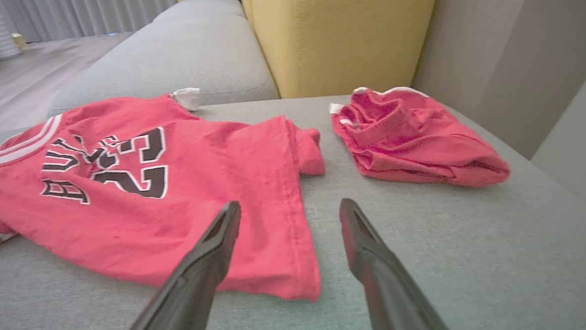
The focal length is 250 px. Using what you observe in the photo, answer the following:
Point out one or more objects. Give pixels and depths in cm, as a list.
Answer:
- yellow cushion (337, 37): 52.2 cm

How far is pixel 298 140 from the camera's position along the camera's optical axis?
0.858 feet

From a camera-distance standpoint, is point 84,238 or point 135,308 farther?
point 84,238

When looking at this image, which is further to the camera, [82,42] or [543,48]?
[82,42]

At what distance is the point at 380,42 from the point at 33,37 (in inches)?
169.84

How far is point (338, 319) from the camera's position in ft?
0.526

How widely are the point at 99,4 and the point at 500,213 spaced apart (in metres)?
4.120

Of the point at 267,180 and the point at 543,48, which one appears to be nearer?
the point at 267,180

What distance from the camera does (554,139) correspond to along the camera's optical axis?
1.800 feet

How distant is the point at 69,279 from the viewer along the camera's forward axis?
0.174 meters

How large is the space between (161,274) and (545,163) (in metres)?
0.795

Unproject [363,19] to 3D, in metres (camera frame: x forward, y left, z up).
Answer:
(0.508, -0.138, 0.282)

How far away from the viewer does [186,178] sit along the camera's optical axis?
0.244m

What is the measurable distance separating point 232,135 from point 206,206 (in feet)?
0.288

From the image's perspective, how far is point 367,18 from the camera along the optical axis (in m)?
0.510

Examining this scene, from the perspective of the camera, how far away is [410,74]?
23.92 inches

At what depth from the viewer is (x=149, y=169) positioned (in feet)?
0.824

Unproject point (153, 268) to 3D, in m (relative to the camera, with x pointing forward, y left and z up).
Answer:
(0.169, 0.101, -0.075)
